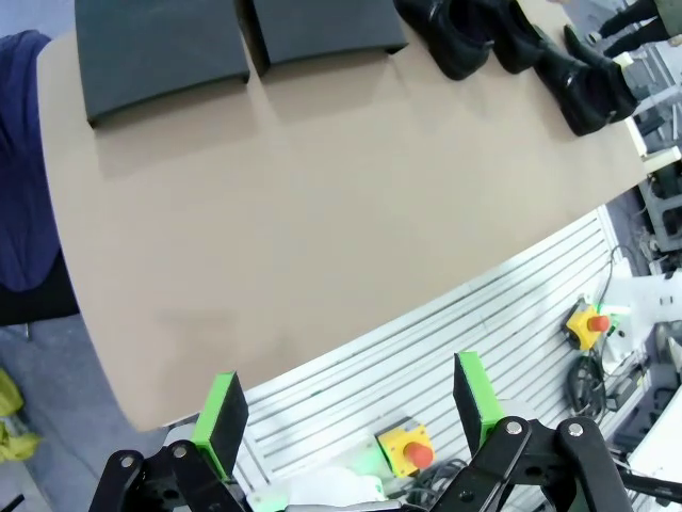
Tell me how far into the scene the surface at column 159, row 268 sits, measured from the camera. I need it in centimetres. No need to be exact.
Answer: 44 centimetres
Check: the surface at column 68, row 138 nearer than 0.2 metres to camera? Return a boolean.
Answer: False
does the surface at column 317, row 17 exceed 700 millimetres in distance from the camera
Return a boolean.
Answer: False
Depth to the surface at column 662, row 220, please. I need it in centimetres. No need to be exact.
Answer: 207 centimetres
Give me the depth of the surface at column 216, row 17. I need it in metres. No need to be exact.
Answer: 0.41 metres
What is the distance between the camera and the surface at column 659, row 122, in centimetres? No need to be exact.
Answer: 169 centimetres
